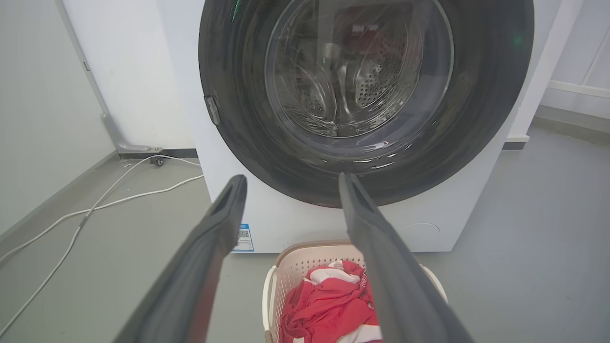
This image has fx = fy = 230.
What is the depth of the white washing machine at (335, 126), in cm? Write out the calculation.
Actual size: about 59.9 cm
Endpoints: (190, 126), (510, 126)
Apparent size = 510 - 190 = 320 px
Depth = focal length * actual size / apparent size = 230 * 59.9 / 320 = 43.1 cm
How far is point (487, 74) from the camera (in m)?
0.34
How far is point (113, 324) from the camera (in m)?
0.52
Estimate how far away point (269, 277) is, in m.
0.41
